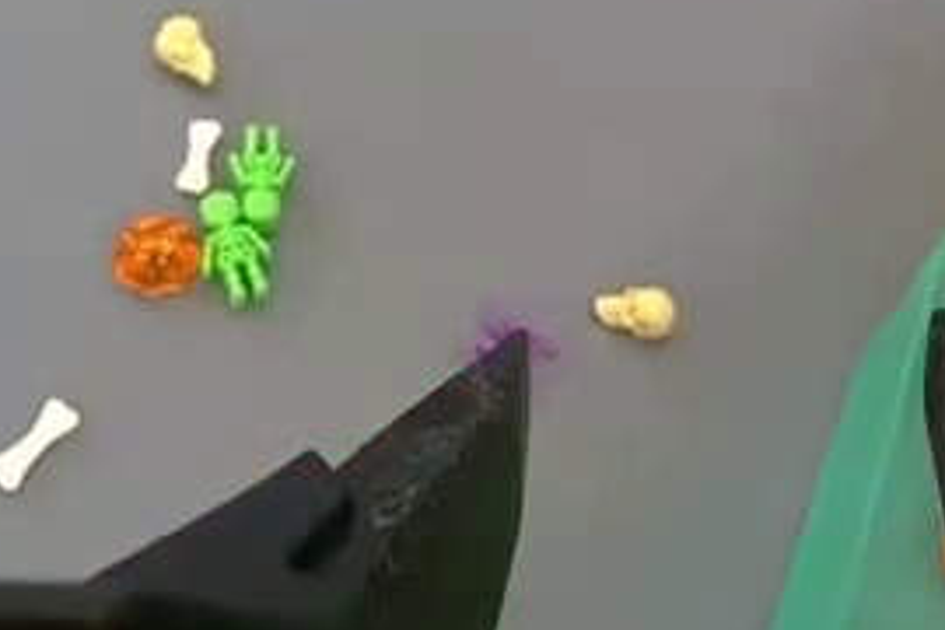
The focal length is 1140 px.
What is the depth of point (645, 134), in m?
0.40
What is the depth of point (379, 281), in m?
0.34
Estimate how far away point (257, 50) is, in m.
0.38
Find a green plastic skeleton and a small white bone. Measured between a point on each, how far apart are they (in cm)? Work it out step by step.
Green plastic skeleton: at (232, 260), depth ≈ 32.7 cm
Small white bone: at (54, 421), depth ≈ 29.6 cm
Difference in the image plane ≈ 5.5 cm
Depth difference = 32.7 - 29.6 = 3.1 cm
Straight-line distance = √(difference in the image plane² + depth difference²) = √(5.5² + 3.1²) = 6.3 cm
